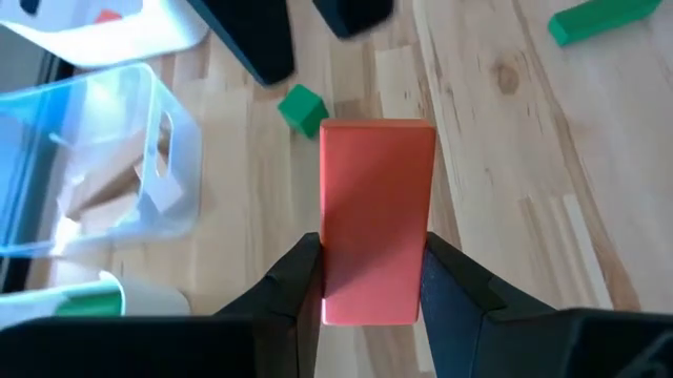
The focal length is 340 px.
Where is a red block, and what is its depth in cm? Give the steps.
Position in the image: (376, 152)
Opposite edges: (321, 222), (426, 222)
Apparent span = 426 - 321 = 105 px
True span: about 2.9 cm
Depth = focal length * true span / apparent span = 340 * 2.9 / 105 = 9.4 cm
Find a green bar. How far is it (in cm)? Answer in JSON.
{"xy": [596, 16], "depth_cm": 28.0}
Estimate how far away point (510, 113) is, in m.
0.28
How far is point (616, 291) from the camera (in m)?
0.23
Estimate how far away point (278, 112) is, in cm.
33.4
